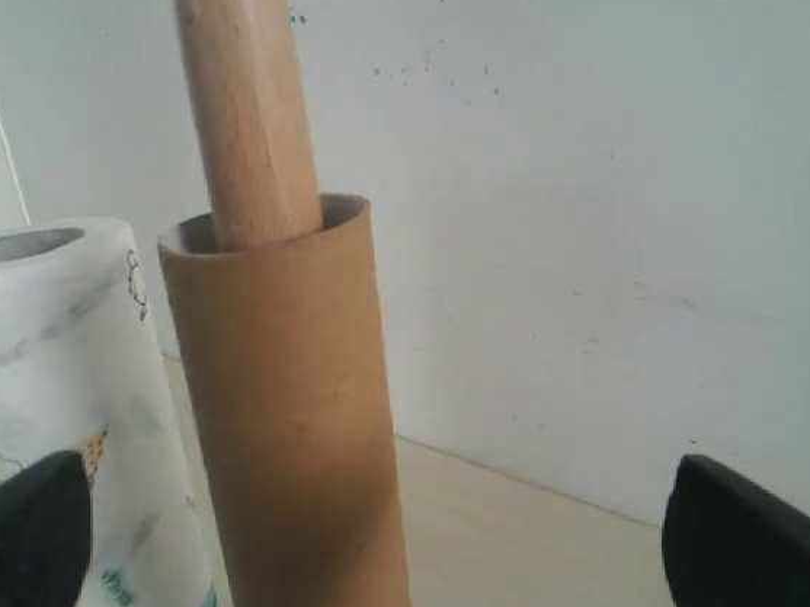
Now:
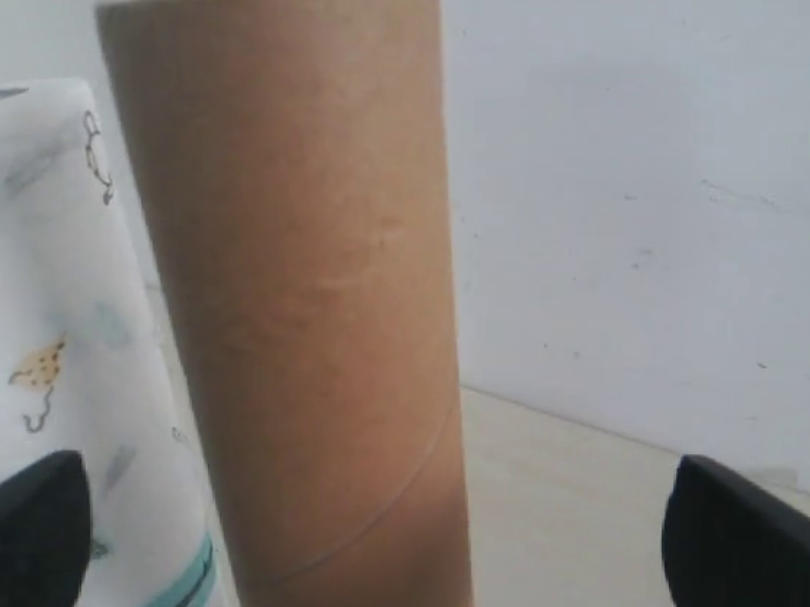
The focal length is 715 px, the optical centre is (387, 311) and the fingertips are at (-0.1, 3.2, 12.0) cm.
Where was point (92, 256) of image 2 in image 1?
[130, 362]
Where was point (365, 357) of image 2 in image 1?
[327, 464]
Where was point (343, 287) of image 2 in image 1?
[310, 421]
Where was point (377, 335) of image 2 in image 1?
[335, 449]
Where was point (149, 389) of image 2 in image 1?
[169, 465]
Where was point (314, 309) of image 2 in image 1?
[292, 434]
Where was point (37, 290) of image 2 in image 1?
[89, 391]
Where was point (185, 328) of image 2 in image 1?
[208, 444]
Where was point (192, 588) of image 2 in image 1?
out of view
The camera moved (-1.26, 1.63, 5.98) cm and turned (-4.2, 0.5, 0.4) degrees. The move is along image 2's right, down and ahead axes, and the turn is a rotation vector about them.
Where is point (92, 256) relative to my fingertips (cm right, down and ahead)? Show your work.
Same point in image 1: (130, 362)
Lens distortion: small
Without the rotation = (130, 362) rotated by (4.2, -0.5, -0.4) degrees = (124, 311)
Shift in y = 311 - 256 = 55 px
Pixels from centre = 311 - 311 = 0 px
Depth = (focal length * move down - pixels from centre * move ahead) / shift = (715 * 1.63 - 0 * 5.98) / 55 = (1165.45 - 0) / 55 = 1165.45 / 55 = 21.2 cm
Right of the camera = (x - centre x) * depth / focal length = (92 - 387) * 21.2 / 715 = -8.7 cm
Down from the camera = (y - centre y) * depth / focal length = (256 - 311) * 21.2 / 715 = -1.6 cm
From the fingertips = (right, down, depth) - fingertips = (-8.7, -1.6, 21.2) - (-0.1, 3.2, 12.0) = (-8.6, -4.8, 9.2) cm
Between the fingers? no
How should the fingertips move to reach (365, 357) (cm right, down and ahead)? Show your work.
Same point in image 1: (327, 464)
Lens distortion: small
Without the rotation = (327, 464) rotated by (4.2, -0.5, -0.4) degrees = (322, 410)
Shift in y = 410 - 357 = 53 px
Pixels from centre = 410 - 311 = 99 px
Depth = (focal length * move down - pixels from centre * move ahead) / shift = (715 * 1.63 - 99 * 5.98) / 53 = (1165.45 - 592.02) / 53 = 573.43 / 53 = 10.8 cm
Right of the camera = (x - centre x) * depth / focal length = (365 - 387) * 10.8 / 715 = -0.3 cm
Down from the camera = (y - centre y) * depth / focal length = (357 - 311) * 10.8 / 715 = 0.7 cm
From the fingertips = (right, down, depth) - fingertips = (-0.3, 0.7, 10.8) - (-0.1, 3.2, 12.0) = (-0.2, -2.5, -1.2) cm
Between the fingers? no
